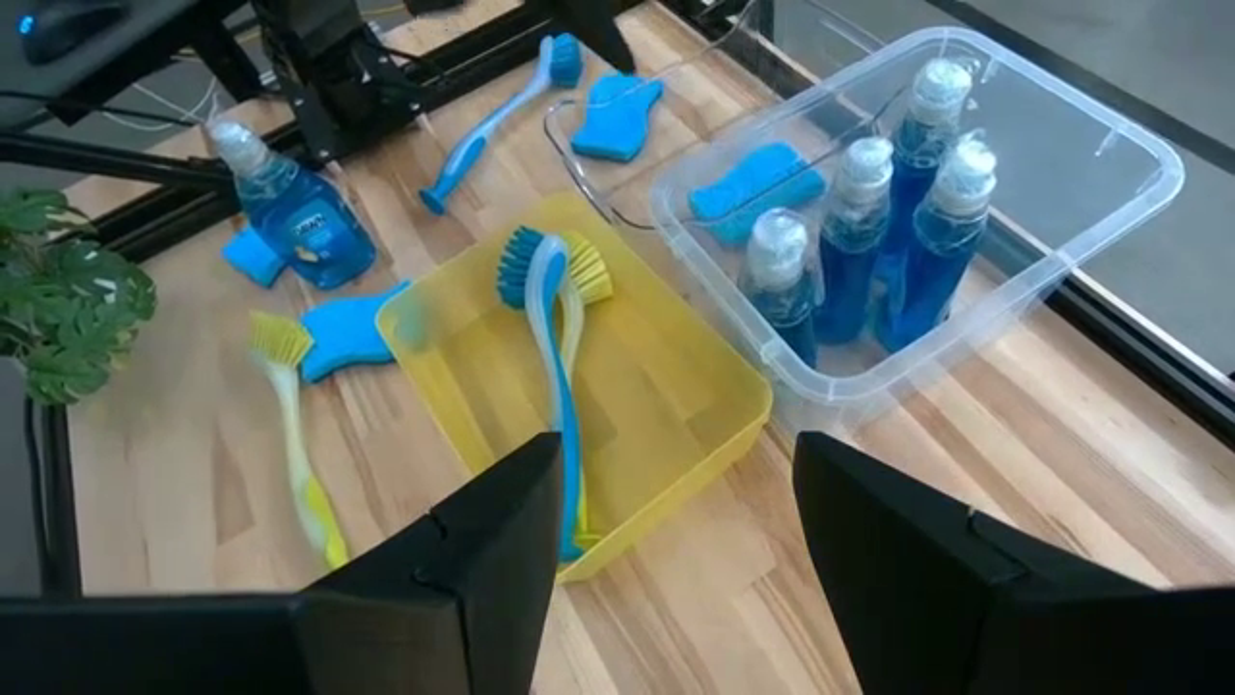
### Would choosing the bottle seen at (x=305, y=224) be an error if the request was for whichever of the bottle seen at (x=305, y=224) and the blue sponge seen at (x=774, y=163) is further right in the image?
yes

### In the camera image, which one lacks the other on its left side: the blue sponge or the bottle seen at (x=305, y=224)?
the bottle

